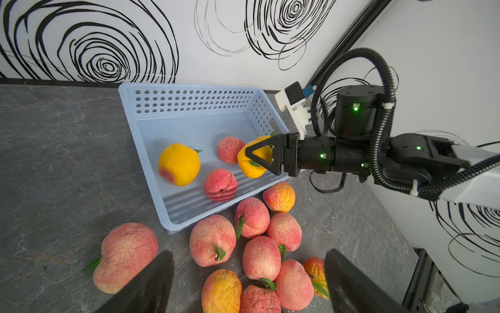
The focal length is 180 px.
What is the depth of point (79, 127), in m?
0.314
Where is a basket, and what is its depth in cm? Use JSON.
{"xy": [191, 115], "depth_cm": 43.8}
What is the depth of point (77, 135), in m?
0.306
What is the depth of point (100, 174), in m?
0.293
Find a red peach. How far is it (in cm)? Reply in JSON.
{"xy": [129, 248], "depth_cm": 21.5}
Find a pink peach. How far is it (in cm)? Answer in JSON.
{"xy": [221, 184], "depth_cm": 32.2}
